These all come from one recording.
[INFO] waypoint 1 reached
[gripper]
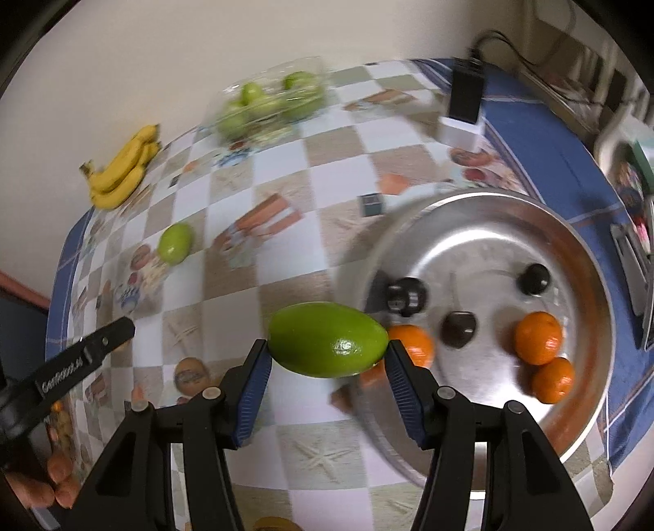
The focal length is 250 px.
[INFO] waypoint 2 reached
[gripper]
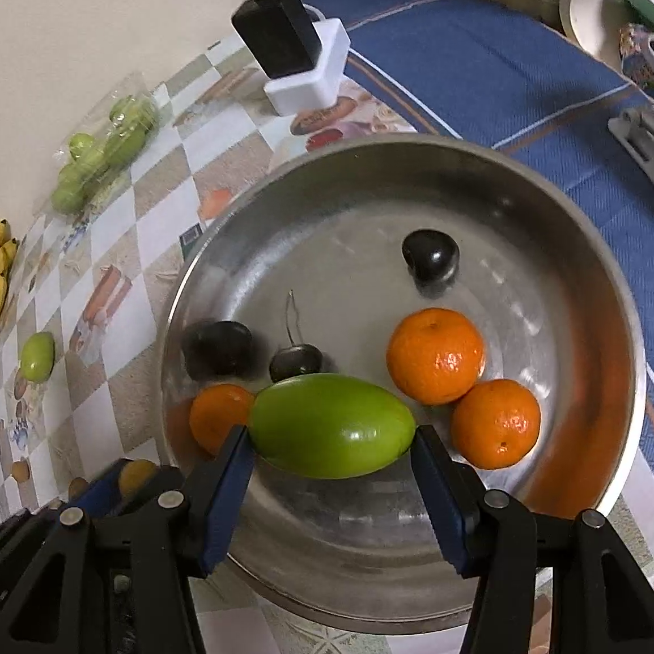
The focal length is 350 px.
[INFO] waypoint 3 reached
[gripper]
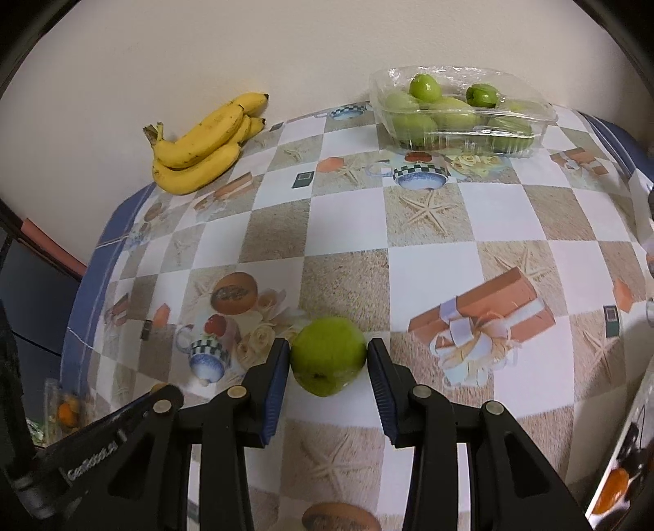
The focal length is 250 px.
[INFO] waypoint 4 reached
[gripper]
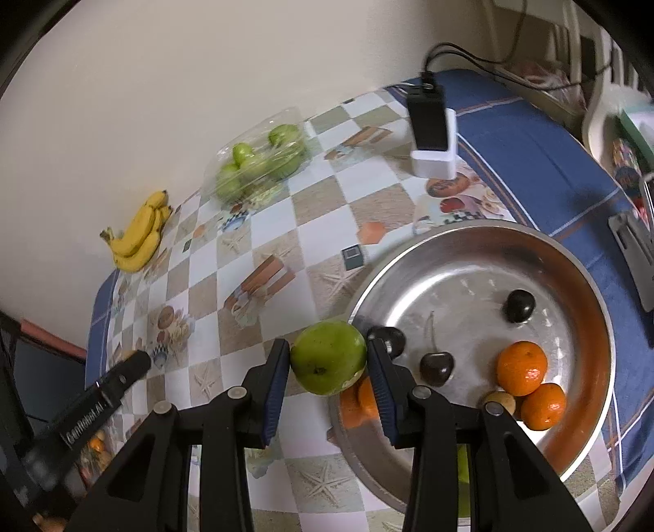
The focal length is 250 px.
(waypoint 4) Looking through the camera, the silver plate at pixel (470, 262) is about 188 millimeters away.
